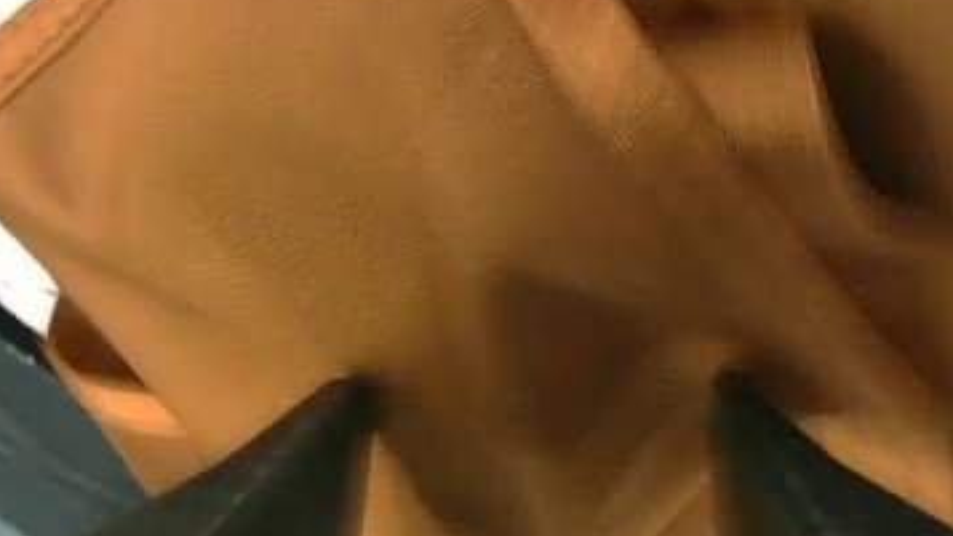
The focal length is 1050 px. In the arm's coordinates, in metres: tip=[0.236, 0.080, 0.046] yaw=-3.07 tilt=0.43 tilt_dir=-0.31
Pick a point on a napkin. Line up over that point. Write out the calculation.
Napkin: at (519, 73)
Going straight down, the gripper lands at: (535, 402)
Offset right in the picture ≈ 0.001 m
Offset up in the picture ≈ 0.054 m
Picture right, in the arm's axes = (cos(yaw), sin(yaw)) = (cos(-3.07), sin(-3.07)) = (-0.997, -0.072)
Picture up, in the arm's axes = (-sin(yaw), cos(yaw)) = (0.072, -0.997)
Move = offset right × picture right + offset up × picture up = 0.001 × (-0.997, -0.072) + 0.054 × (0.072, -0.997) = (0.003, -0.054) m
Goal = tip + move = (0.236, 0.080) + (0.003, -0.054) = (0.239, 0.026) m
Distance to move = √(0.003² + (-0.054)²) = 0.054 m
Lined up already (within 0.02 m)? 0.054 ≥ 0.02, so no
